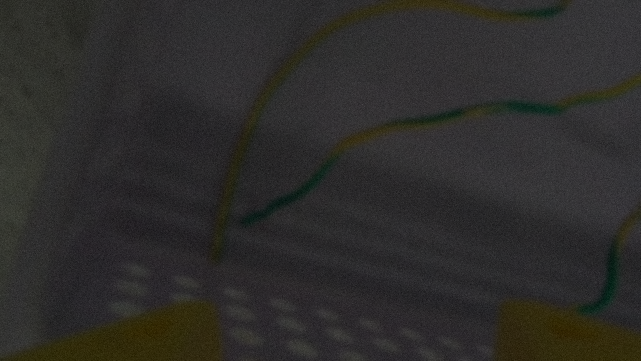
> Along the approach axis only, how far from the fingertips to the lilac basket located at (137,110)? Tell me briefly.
0.101 meters from the fingertips.
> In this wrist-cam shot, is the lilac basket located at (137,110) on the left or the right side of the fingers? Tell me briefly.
Hmm, left.
